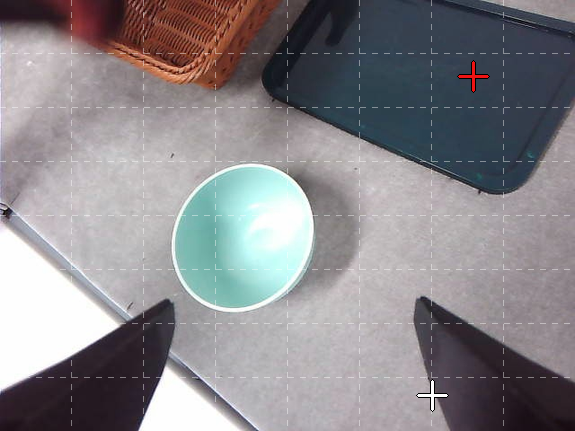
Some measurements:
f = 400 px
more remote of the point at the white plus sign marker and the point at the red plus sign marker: the point at the red plus sign marker
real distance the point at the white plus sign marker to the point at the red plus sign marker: 26 cm
